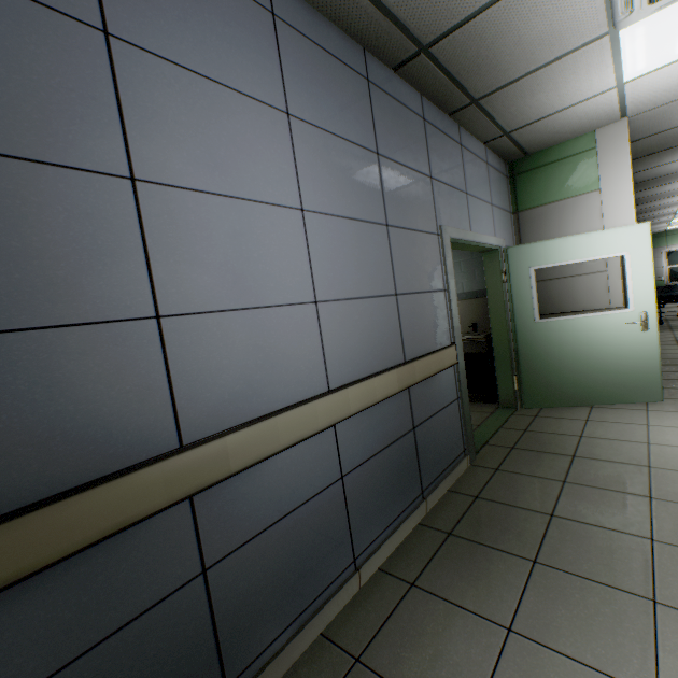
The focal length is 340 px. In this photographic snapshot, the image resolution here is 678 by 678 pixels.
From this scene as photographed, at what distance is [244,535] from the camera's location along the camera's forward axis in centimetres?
144

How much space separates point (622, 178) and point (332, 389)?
4545 mm

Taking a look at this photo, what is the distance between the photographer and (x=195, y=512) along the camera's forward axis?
1293 mm

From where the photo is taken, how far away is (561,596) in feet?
5.61

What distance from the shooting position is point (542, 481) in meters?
2.74

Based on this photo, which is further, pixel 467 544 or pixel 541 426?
pixel 541 426

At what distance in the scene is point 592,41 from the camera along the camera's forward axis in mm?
2620

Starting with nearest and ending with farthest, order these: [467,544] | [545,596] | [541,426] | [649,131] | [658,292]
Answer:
[545,596], [467,544], [541,426], [649,131], [658,292]

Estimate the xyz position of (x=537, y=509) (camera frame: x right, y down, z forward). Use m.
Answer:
(1.38, 1.19, 2.41)

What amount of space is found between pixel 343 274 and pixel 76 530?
160 centimetres

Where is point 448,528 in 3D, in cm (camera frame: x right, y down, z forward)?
(74, 129, 233)

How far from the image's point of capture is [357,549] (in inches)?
77.7

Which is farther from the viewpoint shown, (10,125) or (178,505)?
(178,505)

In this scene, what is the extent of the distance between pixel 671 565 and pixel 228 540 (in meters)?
2.25

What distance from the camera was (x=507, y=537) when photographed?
2.17 metres

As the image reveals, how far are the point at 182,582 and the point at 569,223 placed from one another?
17.6 feet

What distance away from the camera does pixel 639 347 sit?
3.97m

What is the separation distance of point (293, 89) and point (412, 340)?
1.72m

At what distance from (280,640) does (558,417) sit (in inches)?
149

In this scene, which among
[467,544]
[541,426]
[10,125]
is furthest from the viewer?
[541,426]

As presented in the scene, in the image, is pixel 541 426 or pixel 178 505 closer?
pixel 178 505

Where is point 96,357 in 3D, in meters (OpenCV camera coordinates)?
(-0.77, 0.06, 1.09)

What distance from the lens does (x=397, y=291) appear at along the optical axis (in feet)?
8.09
